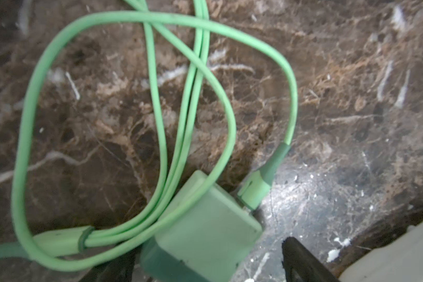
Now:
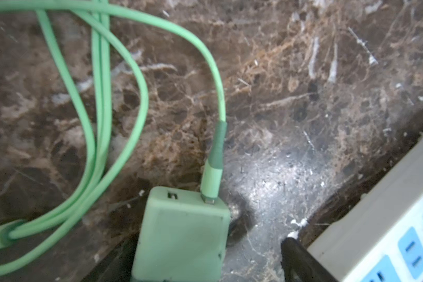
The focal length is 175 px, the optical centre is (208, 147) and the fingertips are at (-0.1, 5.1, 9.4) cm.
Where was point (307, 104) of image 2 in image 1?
[370, 125]
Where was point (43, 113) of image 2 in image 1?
[131, 94]
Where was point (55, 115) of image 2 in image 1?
[141, 98]
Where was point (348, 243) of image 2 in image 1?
[395, 273]
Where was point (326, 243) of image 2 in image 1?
[367, 268]
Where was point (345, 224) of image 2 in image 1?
[387, 253]
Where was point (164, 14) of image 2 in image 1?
[253, 19]
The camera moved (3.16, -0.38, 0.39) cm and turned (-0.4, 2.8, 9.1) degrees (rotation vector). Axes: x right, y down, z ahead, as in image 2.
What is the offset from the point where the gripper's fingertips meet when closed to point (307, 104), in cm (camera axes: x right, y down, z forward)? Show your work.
In image 1: (370, 125)
Lens distortion: small
Corrected for the turn = (370, 125) rotated by (0.4, -2.8, -9.1) degrees = (350, 101)
Shift in x = 350 - 307 = 43 px
Pixels from centre = 350 - 208 = 142 px
Depth = (focal length * move right - pixels from centre * move ahead) / shift = (175 * 3.16 - 142 * 0.39) / 43 = (553 - 55.38) / 43 = 497.62 / 43 = 11.6 cm
Right of the camera ≈ 6.5 cm
Down from the camera ≈ -2.7 cm
Offset = (right, down, depth) - fingertips = (6.5, -2.7, 11.6) - (-0.1, 5.1, 9.4) = (6.6, -7.8, 2.2) cm
Would the fingertips close on that exact spot? no
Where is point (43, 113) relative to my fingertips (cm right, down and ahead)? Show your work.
In image 1: (131, 94)
Lens distortion: small
Corrected for the turn = (131, 94) rotated by (0.4, -2.8, -9.1) degrees = (113, 105)
Shift in x = 113 - 43 = 70 px
Pixels from centre = 113 - 208 = -95 px
Depth = (focal length * move right - pixels from centre * move ahead) / shift = (175 * 3.16 - (-95) * 0.39) / 70 = (553 - (-37.05)) / 70 = 590.05 / 70 = 8.4 cm
Right of the camera = (x - centre x) * depth / focal length = (43 - 208) * 8.4 / 175 = -7.9 cm
Down from the camera = (y - centre y) * depth / focal length = (113 - 147) * 8.4 / 175 = -1.6 cm
Offset = (right, down, depth) - fingertips = (-7.9, -1.6, 8.4) - (-0.1, 5.1, 9.4) = (-7.8, -6.7, -1.0) cm
Would the fingertips close on that exact spot? no
